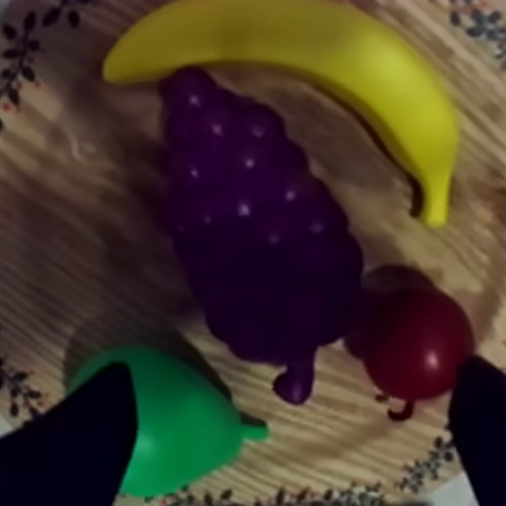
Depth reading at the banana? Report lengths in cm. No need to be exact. 18 centimetres.
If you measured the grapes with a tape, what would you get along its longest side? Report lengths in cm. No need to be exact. 12 centimetres.
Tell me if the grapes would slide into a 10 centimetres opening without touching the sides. Yes.
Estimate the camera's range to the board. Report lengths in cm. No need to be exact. 22 centimetres.
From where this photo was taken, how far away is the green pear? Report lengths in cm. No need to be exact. 19 centimetres.
